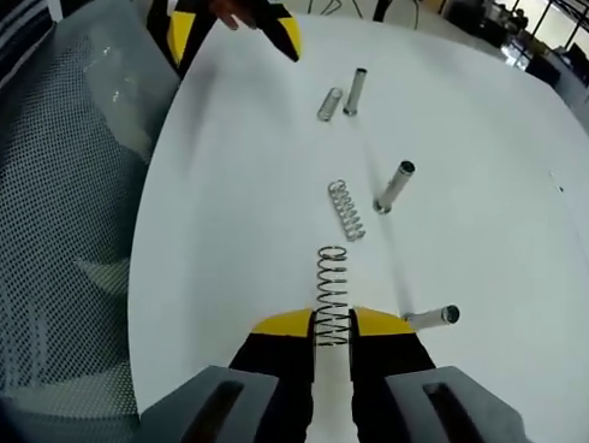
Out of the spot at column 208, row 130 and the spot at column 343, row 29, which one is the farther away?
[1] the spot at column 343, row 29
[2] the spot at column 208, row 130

[1] the spot at column 343, row 29

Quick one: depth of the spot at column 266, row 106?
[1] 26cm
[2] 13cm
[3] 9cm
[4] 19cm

[1] 26cm

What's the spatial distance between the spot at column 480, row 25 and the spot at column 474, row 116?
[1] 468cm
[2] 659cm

[1] 468cm

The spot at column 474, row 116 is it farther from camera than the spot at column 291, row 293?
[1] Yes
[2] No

[1] Yes

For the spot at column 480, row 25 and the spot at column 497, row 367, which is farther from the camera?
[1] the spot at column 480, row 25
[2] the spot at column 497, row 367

[1] the spot at column 480, row 25

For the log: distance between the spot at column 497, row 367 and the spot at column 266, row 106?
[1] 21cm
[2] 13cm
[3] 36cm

[3] 36cm

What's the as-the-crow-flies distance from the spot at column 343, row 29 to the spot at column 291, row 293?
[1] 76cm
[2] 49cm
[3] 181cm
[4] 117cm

[2] 49cm

